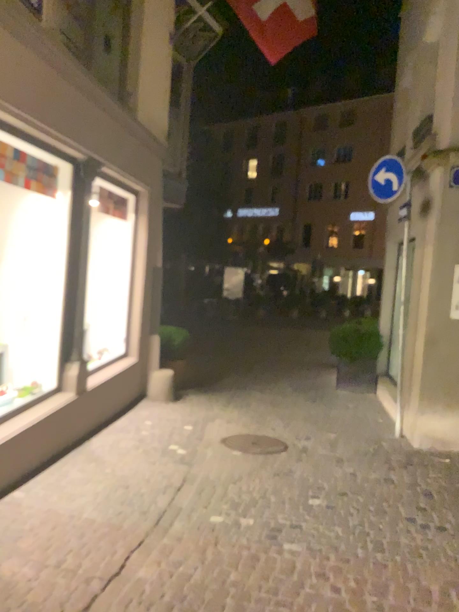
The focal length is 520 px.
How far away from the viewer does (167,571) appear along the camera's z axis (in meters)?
2.94

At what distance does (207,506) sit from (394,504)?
57.3 inches

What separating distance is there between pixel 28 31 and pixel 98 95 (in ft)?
5.05

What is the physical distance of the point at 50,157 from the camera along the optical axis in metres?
4.31

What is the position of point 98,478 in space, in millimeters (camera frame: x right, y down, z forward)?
(-1072, 1469, 4250)

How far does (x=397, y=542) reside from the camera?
3434 mm

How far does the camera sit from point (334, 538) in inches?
136

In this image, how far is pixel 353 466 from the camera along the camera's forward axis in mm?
4801

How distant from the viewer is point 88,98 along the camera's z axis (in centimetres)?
472

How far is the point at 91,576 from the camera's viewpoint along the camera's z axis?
9.30ft

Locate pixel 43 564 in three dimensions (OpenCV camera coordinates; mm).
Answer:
(-1038, 1482, 2895)

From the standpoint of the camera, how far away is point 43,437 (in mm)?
4395

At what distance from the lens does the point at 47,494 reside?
381 centimetres

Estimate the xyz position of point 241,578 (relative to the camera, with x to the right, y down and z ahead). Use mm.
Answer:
(72, 1567, 2904)
